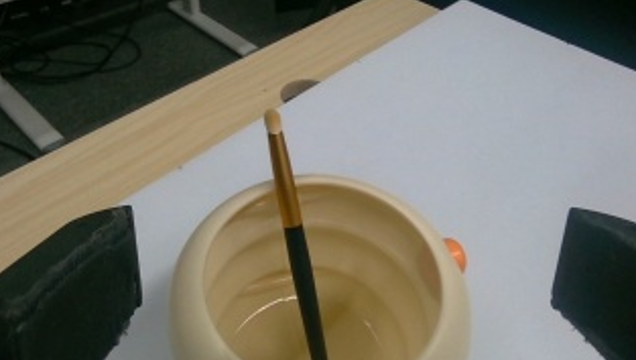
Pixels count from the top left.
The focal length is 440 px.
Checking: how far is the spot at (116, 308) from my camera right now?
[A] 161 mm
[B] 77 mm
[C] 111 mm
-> [B]
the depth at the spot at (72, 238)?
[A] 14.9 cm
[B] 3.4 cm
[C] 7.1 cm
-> [C]
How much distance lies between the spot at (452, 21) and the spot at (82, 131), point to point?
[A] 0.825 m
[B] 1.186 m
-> [B]
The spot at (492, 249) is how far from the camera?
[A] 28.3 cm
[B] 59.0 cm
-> [A]
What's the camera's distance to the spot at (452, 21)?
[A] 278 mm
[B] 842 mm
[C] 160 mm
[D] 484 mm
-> [D]
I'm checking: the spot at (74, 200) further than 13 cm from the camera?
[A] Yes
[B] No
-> [A]
